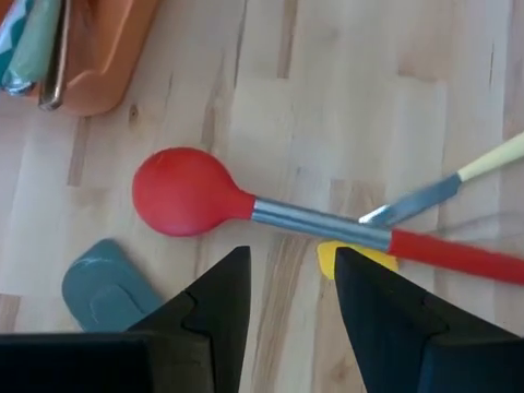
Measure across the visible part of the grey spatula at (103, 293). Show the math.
Real span ~ 6.4 cm
Opposite edges: (74, 317), (136, 268)
Apparent span = sqrt((136 - 74)**2 + (317 - 268)**2) = 79 px
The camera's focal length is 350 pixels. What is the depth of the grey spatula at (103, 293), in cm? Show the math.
Depth = focal length * real span / apparent span = 350 * 6.4 / 79 = 28.4 cm
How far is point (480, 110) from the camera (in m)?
0.286
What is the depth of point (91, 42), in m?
0.290
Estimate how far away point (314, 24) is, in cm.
30.1
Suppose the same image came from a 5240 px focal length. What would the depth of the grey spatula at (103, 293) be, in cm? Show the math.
Depth = focal length * real span / apparent span = 5240 * 6.4 / 79 = 424.5 cm
